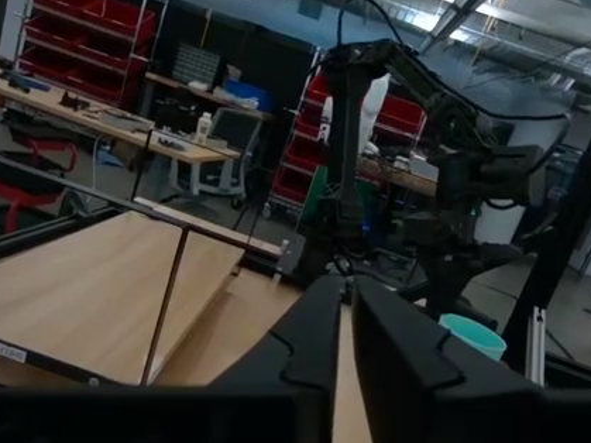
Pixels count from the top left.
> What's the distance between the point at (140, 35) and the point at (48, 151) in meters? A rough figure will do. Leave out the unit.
1.2
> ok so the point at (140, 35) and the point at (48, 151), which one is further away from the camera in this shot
point at (140, 35)
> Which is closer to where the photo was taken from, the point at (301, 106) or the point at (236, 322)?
point at (236, 322)
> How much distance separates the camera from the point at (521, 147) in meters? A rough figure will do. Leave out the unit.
0.6
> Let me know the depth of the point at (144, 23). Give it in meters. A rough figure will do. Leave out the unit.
3.6
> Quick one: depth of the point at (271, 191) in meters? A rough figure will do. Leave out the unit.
3.6
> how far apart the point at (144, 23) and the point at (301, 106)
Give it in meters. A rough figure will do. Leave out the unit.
1.4
